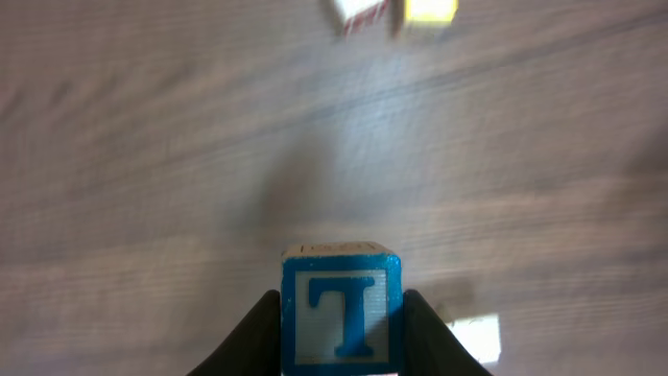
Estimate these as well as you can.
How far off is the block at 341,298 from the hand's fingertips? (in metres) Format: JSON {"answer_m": 0.015}
